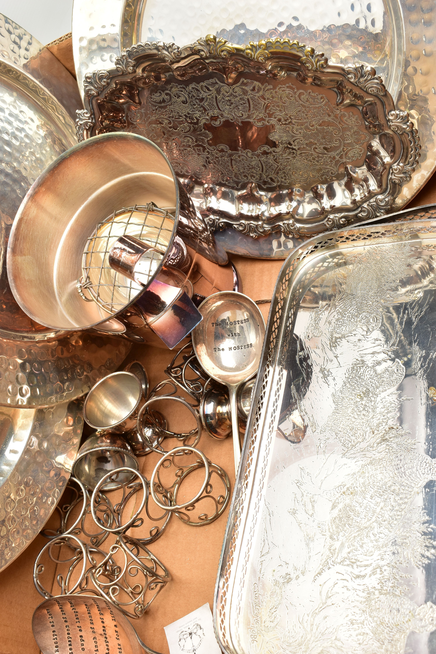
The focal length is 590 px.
<question>How much more distant than point (435, 41) is point (222, 302) (centimetres)? Answer in JSON.</question>
<answer>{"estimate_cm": 8.1}</answer>
<question>How much more distant than point (322, 505) is the spoon handle at (234, 424) (centimetres)? Answer in JSON.</question>
<answer>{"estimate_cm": 6.1}</answer>
<question>How far is the silver plated bowl at (104, 460) from me, looking through this camera (centimetres)? Answer in JSON.</question>
<answer>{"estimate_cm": 50.2}</answer>
<question>Estimate the distance between the camera and point (260, 394). I need it in centimetres. Answer in JSON.</question>
<answer>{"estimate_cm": 42.5}</answer>
<question>Find the real distance, not the image one, between the spoon handle at (234, 424) and the silver plated bowl at (104, 460). I need it in centimetres. Answer in JSON.</question>
<answer>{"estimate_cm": 13.0}</answer>
<question>Give me the direct distance from point (260, 394) to point (435, 41). I need it in centimetres. Answer in JSON.</question>
<answer>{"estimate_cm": 27.2}</answer>
